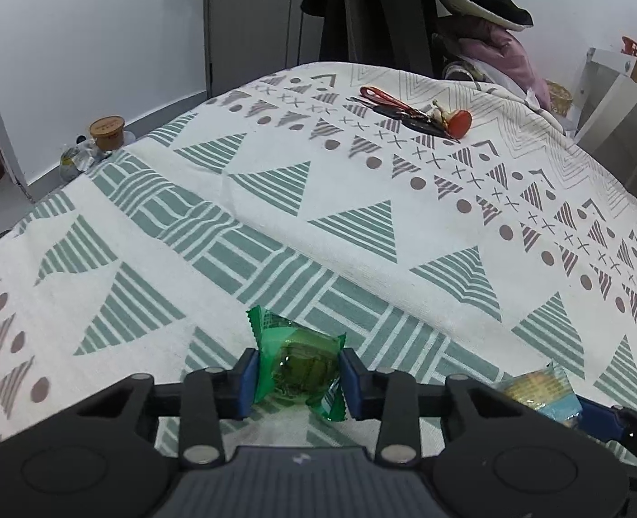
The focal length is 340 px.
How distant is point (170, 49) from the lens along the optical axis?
3.615 feet

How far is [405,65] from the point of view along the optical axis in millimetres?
509

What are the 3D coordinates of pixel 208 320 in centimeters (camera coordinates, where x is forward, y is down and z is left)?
(19.2, 3.7, 6.6)

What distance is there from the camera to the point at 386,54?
1.812 feet

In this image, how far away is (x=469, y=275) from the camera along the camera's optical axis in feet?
0.750

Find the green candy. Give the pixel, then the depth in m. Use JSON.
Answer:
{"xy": [299, 365], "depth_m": 0.137}

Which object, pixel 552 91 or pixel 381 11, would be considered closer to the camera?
pixel 381 11

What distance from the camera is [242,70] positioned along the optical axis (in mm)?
1247

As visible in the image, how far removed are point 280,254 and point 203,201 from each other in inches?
3.36

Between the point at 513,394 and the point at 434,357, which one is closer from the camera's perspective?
the point at 513,394

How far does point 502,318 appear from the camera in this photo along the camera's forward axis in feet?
0.667

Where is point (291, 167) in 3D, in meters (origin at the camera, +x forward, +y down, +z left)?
(0.298, -0.083, 0.024)

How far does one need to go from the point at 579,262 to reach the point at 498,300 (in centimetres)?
13.3

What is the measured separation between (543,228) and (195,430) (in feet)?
1.119

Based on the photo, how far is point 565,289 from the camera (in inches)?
8.95

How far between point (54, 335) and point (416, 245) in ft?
0.865

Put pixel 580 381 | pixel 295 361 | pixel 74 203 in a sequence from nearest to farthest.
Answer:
pixel 295 361 → pixel 580 381 → pixel 74 203

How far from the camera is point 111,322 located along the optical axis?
0.183 m
